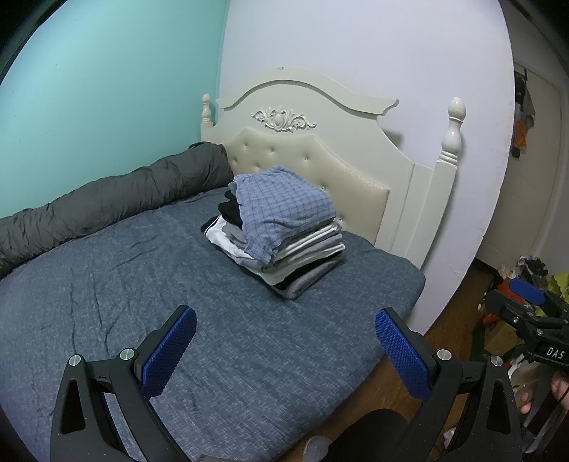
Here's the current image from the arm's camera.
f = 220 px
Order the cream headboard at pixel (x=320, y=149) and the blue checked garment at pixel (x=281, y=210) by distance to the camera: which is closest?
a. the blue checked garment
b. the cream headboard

a.

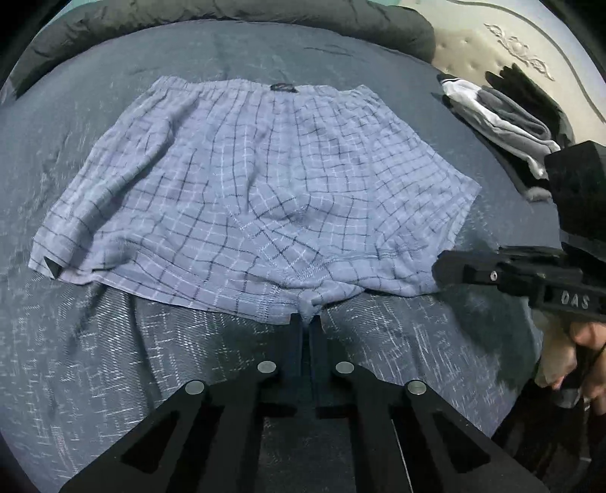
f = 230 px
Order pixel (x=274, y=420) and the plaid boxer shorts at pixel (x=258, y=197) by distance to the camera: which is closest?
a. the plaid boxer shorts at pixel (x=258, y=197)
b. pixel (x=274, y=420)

b.

